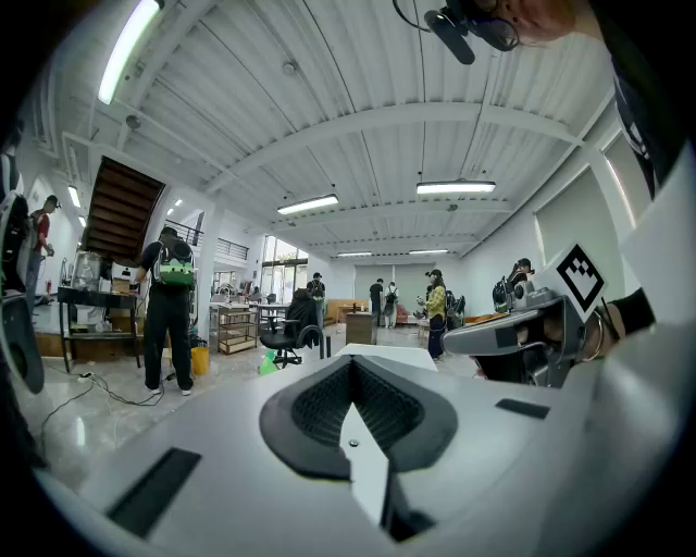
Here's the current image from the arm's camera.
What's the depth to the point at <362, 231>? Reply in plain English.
From where the picture was taken, the point at <362, 231> is about 4.44 metres away.
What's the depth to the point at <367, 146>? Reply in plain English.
From where the picture was taken, the point at <367, 146> is about 1.77 metres away.
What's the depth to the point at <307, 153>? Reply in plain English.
From where the picture was taken, the point at <307, 153> is about 1.89 metres away.
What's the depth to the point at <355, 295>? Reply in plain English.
From where the picture was taken, the point at <355, 295> is about 5.33 metres away.
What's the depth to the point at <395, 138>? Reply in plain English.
From where the picture was taken, the point at <395, 138> is about 1.62 metres away.
